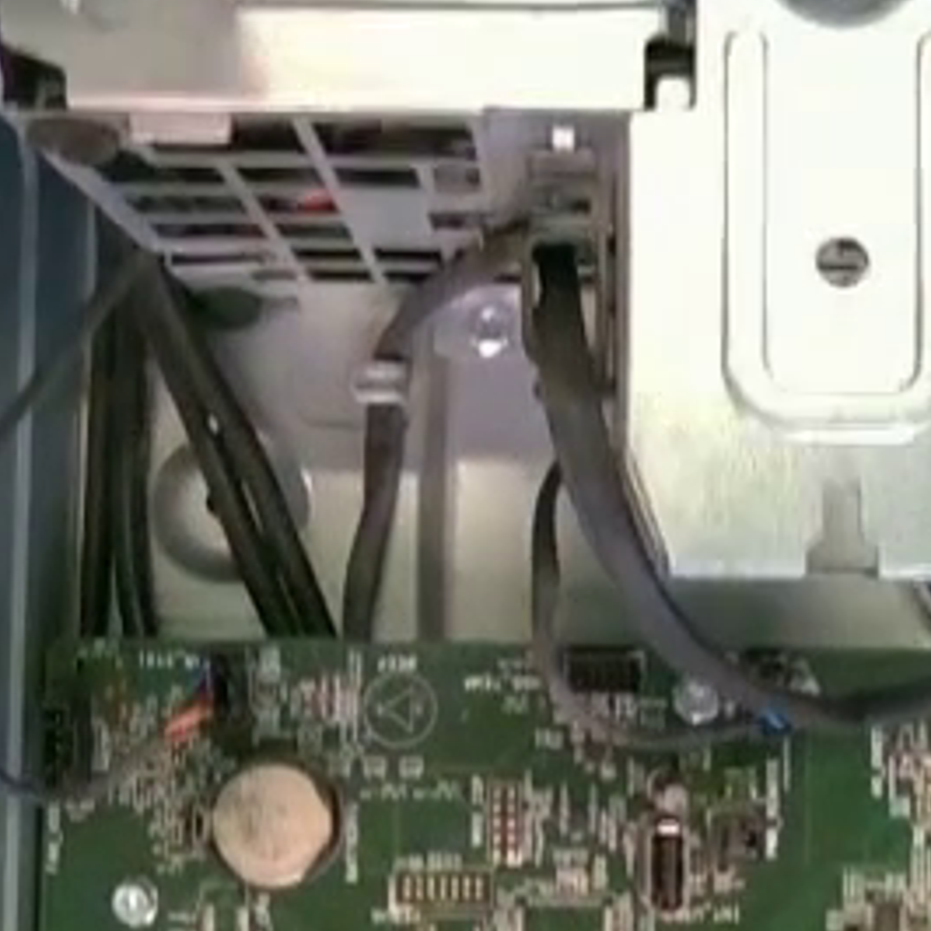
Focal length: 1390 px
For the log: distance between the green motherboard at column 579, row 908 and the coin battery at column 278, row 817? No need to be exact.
~2 inches
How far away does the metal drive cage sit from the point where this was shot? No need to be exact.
~6 inches
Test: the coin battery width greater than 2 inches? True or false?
false
